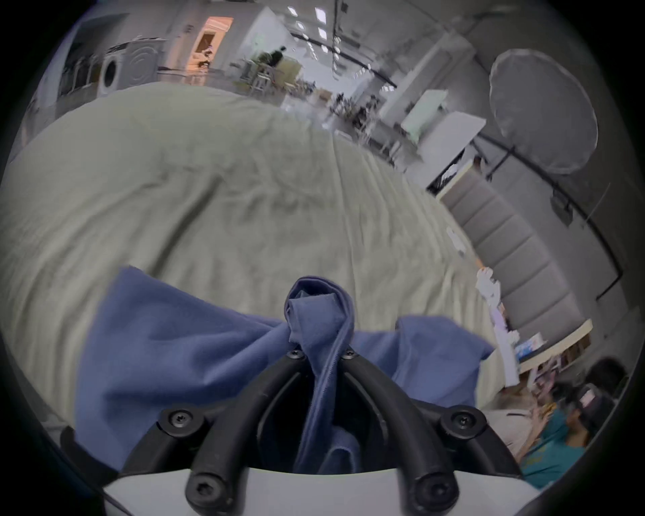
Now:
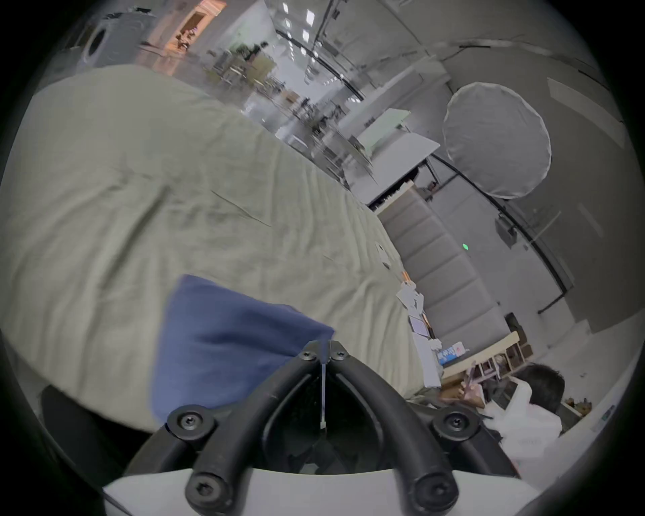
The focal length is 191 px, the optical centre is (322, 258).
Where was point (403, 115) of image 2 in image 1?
[442, 95]
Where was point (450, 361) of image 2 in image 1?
[527, 355]
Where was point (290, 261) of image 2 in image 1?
[375, 253]
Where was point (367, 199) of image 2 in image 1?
[423, 185]
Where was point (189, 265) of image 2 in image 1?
[256, 267]
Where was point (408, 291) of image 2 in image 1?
[485, 280]
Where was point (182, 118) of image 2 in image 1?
[223, 116]
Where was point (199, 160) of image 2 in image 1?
[251, 151]
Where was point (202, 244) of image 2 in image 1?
[271, 237]
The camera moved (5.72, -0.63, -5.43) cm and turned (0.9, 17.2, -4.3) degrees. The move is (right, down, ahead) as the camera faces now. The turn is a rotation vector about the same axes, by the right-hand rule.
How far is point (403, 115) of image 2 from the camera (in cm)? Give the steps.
Same point in image 1: (442, 95)
Lens distortion: too large to triangulate
Depth ≈ 306.5 cm
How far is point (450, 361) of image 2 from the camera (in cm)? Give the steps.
Same point in image 1: (527, 355)
Lens distortion: too large to triangulate
Depth ≈ 65.2 cm
